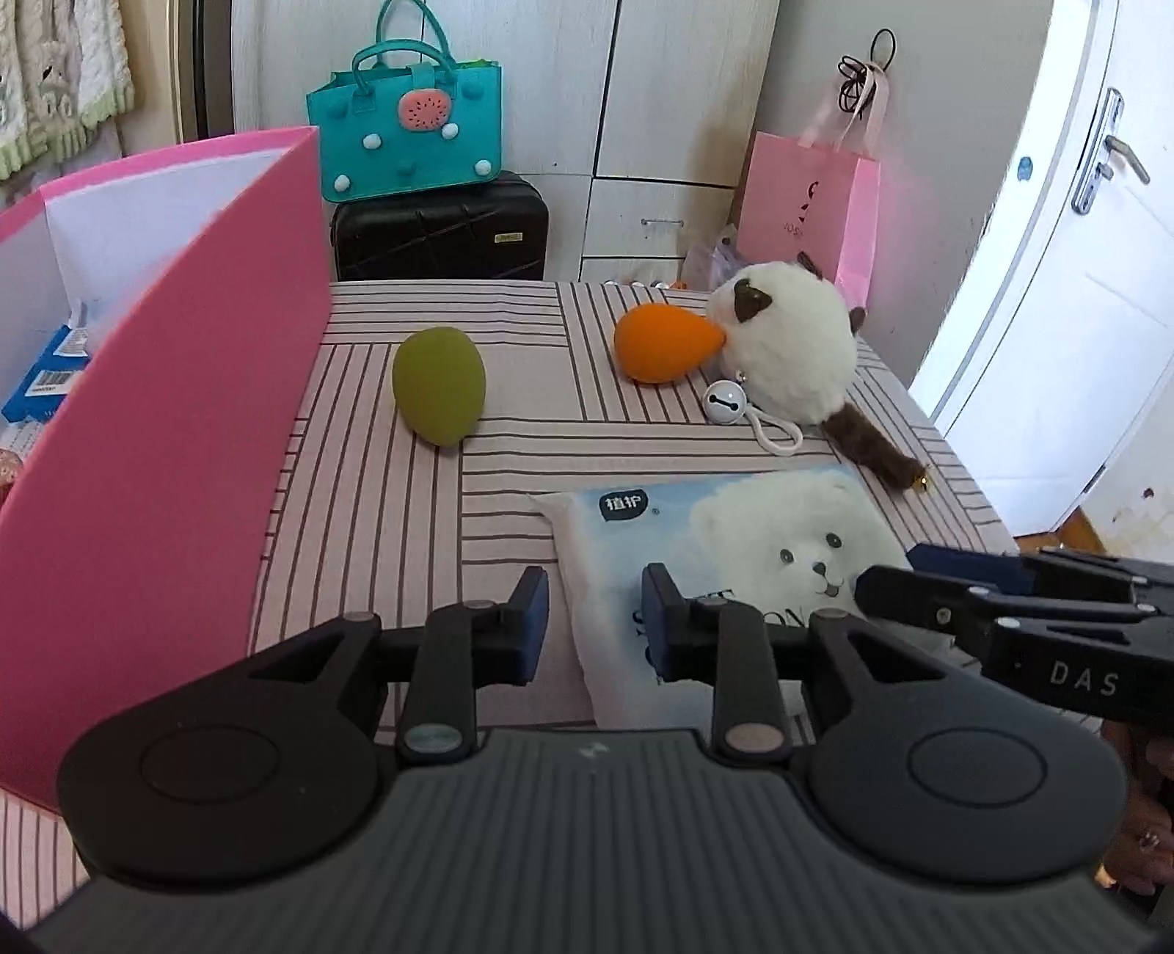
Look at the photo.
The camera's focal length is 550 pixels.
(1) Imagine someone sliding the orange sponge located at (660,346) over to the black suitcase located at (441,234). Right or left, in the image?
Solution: left
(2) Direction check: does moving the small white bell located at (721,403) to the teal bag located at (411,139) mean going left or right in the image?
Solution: left
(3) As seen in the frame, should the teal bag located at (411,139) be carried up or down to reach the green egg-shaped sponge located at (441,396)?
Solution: down
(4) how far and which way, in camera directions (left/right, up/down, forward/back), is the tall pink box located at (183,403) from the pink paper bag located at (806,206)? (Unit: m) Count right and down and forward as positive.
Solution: (-0.454, +0.388, -0.665)
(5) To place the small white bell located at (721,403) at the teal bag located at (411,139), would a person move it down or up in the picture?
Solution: up
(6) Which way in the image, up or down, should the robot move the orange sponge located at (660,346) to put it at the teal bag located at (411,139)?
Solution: up
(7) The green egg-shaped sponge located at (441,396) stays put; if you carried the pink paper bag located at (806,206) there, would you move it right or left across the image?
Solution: left
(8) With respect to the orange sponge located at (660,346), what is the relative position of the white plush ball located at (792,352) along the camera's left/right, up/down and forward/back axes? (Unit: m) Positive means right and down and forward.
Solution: (+0.059, +0.004, -0.015)
